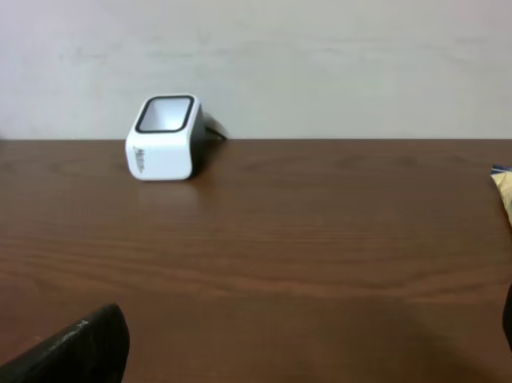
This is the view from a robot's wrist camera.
**Question:** What's the fingertip-to-target distance if the target is the white barcode scanner? (Unit: inches)
**Answer:** I'd put it at 17.5 inches.

